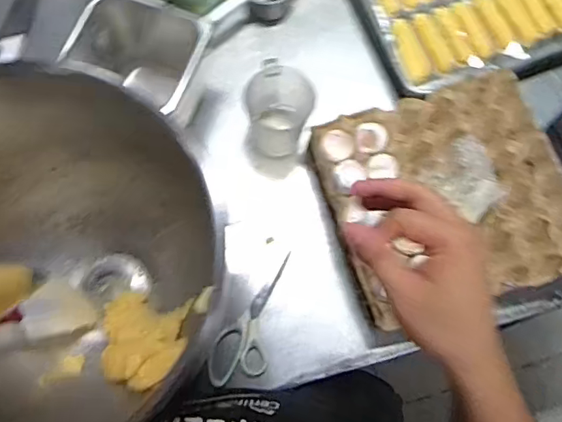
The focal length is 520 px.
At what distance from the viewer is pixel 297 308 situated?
71.4cm

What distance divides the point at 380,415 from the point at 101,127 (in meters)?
0.527

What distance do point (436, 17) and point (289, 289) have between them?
46.8cm

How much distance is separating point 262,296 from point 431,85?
0.387 meters

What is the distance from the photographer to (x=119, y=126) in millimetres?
628

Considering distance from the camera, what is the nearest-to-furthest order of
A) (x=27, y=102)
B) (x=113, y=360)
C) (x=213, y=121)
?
(x=27, y=102) → (x=113, y=360) → (x=213, y=121)

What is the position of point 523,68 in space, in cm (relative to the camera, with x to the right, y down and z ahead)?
(35.9, -21.0, 78.8)

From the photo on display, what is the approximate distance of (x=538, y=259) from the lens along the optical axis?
658 millimetres

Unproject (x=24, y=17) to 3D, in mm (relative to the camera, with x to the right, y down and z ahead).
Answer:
(-413, -311, 814)

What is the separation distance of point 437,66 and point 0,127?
0.599 metres

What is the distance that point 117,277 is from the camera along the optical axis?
70.2 centimetres

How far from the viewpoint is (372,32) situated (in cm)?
82.0

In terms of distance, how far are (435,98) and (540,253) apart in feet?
0.796

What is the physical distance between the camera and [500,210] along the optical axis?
0.699 m

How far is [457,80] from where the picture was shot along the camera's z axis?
0.747 metres

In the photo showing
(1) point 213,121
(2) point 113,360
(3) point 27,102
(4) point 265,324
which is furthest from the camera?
(1) point 213,121

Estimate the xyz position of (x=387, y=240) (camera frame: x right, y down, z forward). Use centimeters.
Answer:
(7.3, 2.1, 36.2)

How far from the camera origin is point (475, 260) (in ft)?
1.135

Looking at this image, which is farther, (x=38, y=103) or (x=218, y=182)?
(x=218, y=182)

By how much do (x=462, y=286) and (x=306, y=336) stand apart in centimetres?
38.7

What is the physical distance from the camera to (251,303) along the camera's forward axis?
0.704m

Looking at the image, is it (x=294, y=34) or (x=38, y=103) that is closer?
(x=38, y=103)
